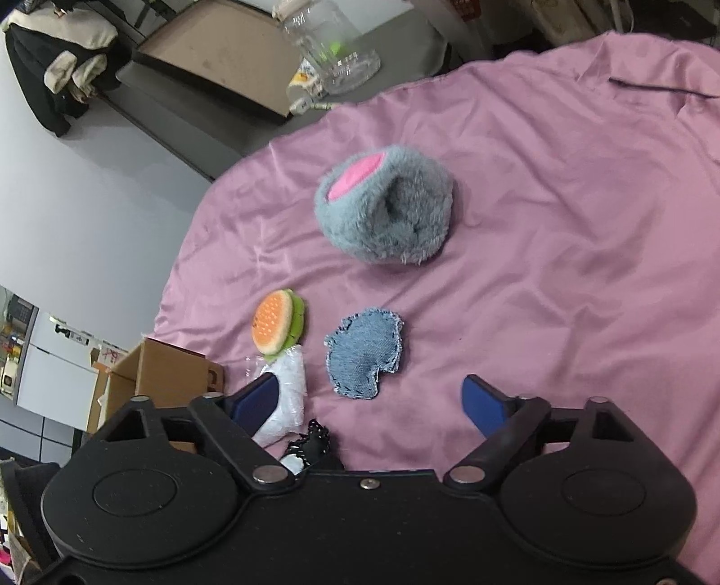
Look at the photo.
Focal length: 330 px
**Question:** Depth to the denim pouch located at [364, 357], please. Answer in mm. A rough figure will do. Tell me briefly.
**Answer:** Depth: 211 mm.

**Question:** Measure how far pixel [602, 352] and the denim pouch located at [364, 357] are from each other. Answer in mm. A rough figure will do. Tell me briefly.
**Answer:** That's roughly 142 mm.

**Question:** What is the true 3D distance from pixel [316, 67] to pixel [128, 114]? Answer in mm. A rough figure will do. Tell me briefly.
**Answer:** roughly 1209 mm

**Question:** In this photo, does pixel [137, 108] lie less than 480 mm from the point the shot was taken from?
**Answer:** No.

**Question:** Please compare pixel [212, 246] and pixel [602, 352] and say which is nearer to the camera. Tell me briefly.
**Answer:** Looks like pixel [602, 352].

